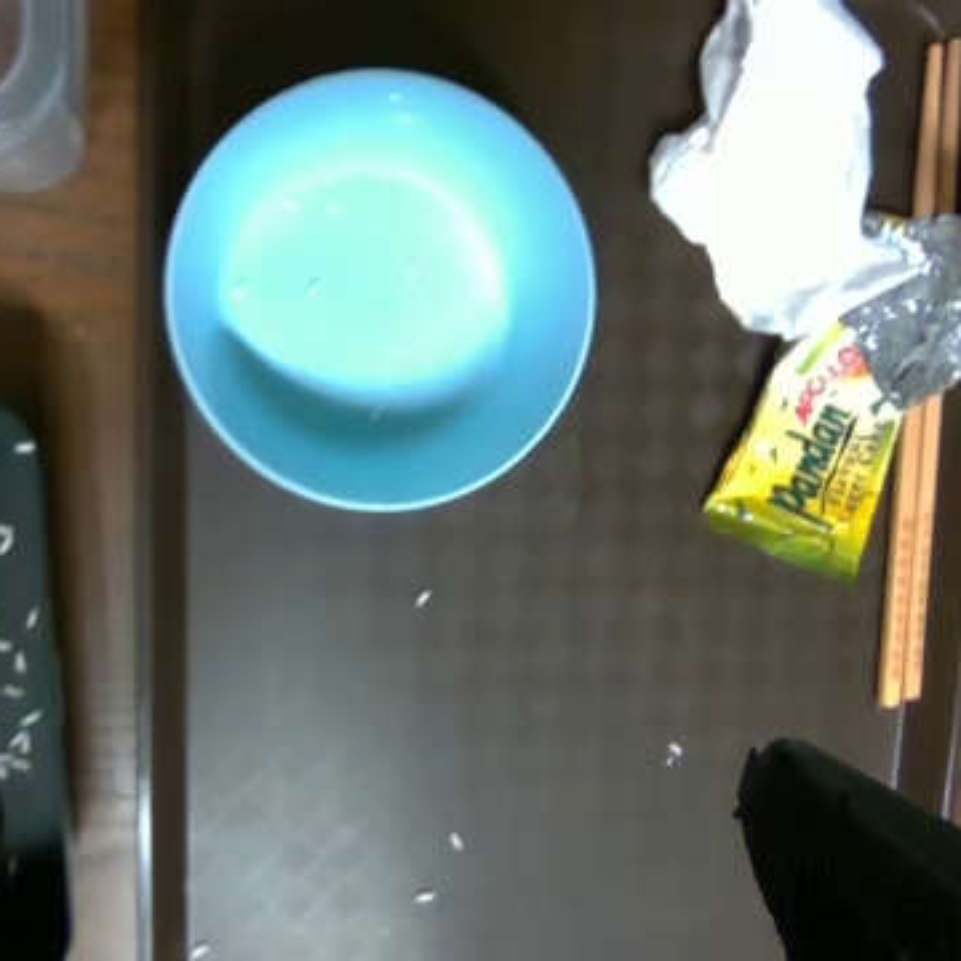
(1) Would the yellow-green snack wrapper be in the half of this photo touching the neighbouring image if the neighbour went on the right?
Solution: yes
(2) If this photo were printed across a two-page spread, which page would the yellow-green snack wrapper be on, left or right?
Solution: right
